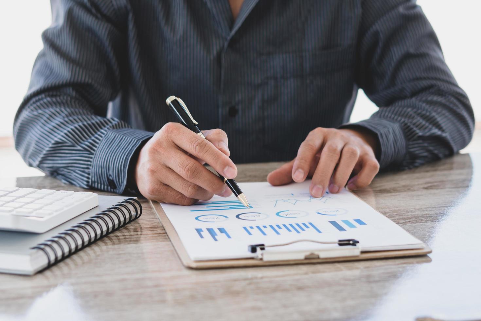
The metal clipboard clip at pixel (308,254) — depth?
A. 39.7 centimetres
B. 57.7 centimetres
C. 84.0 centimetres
B
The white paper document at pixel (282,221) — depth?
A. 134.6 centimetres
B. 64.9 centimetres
B
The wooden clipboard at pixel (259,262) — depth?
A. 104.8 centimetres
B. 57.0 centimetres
B
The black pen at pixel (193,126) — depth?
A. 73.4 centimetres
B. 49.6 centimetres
A
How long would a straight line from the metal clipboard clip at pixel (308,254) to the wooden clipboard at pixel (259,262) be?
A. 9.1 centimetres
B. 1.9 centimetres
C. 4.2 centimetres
C
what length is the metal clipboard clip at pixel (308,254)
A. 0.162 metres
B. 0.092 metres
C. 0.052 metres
B
